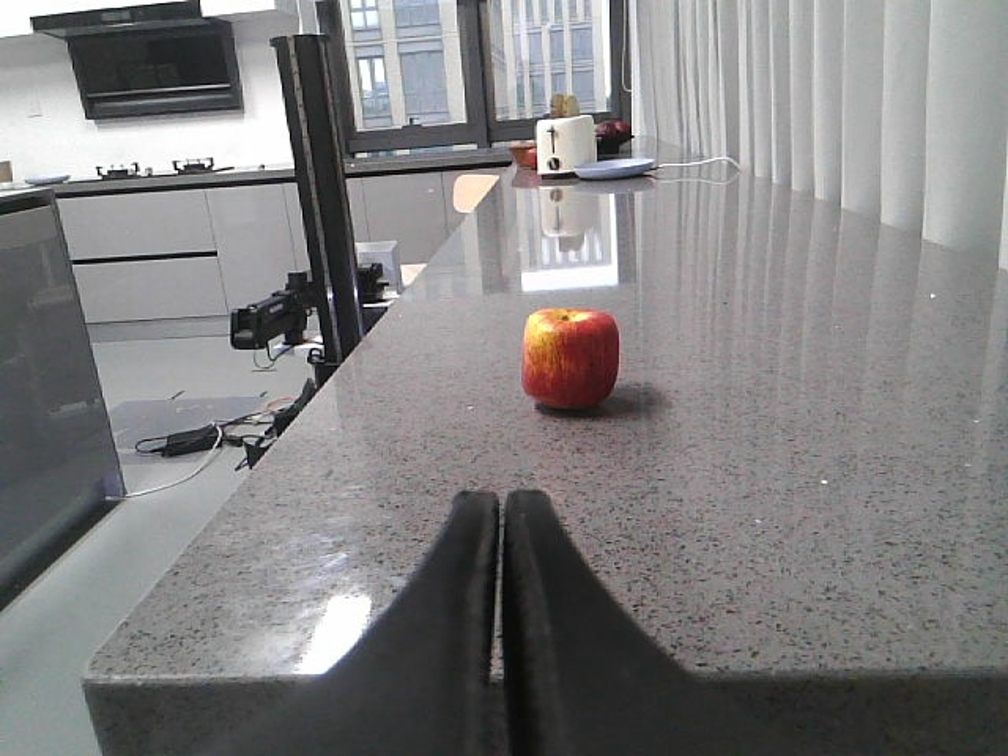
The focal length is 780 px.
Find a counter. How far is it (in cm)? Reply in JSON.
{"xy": [788, 522], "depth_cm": 37.4}
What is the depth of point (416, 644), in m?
0.078
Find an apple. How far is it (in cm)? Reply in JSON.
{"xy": [570, 359], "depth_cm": 50.4}
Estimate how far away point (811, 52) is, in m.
1.441
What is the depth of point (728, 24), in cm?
207.4
